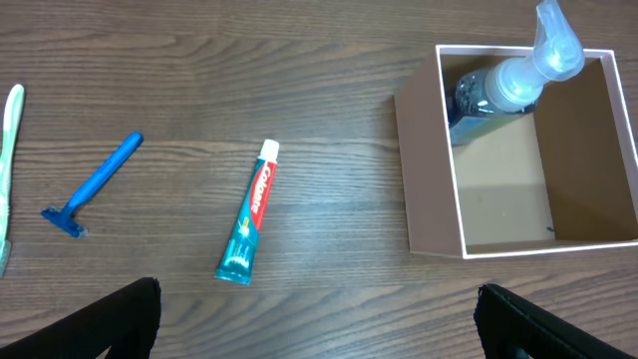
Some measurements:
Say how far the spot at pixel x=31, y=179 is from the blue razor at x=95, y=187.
67 millimeters
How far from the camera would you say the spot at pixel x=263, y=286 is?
326 millimeters
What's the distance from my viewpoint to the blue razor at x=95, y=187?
309 millimeters
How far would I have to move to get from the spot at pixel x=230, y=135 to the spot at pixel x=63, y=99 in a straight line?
174 millimeters
